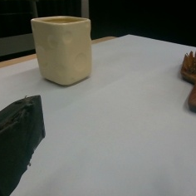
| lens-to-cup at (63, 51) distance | 0.29 metres. |
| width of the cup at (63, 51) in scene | 0.10 metres. |
